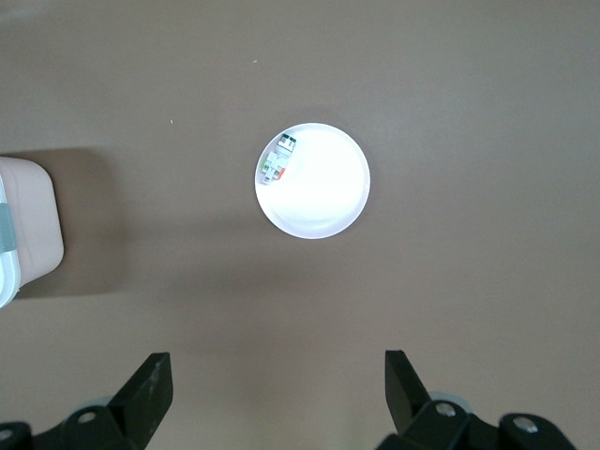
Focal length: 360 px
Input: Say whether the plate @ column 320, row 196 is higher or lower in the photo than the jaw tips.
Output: The plate @ column 320, row 196 is higher in the photo.
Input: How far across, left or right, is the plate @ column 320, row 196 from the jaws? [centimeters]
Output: To be in line with the plate @ column 320, row 196, the fingertips should slide 4.4 centimeters right.
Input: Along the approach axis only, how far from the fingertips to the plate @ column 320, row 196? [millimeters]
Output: Along the tool axis, the plate @ column 320, row 196 sits beyond the tool tip by 442 millimeters.
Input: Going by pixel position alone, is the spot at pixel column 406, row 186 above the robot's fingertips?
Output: Yes.
